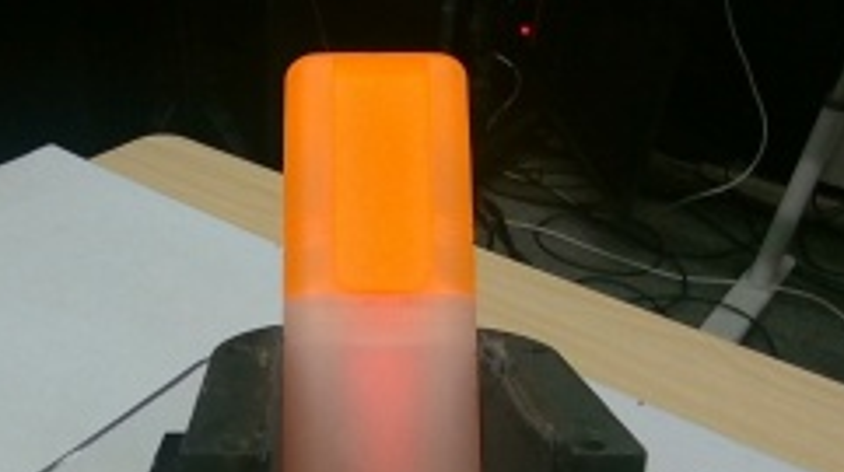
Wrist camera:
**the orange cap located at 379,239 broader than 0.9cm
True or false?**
True.

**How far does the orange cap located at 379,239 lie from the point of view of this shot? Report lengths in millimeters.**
Somewhere near 93mm.

